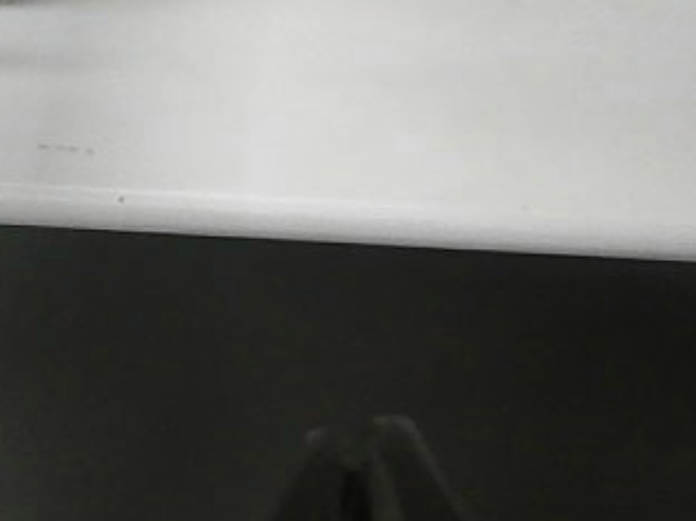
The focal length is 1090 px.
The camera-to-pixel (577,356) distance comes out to 111.9 cm.
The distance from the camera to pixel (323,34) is 42.2 cm.
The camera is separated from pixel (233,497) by 108.2 cm.
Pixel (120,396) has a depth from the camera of 111.5 cm.
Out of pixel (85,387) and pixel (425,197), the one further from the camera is pixel (85,387).
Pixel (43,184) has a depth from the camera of 40.1 cm.
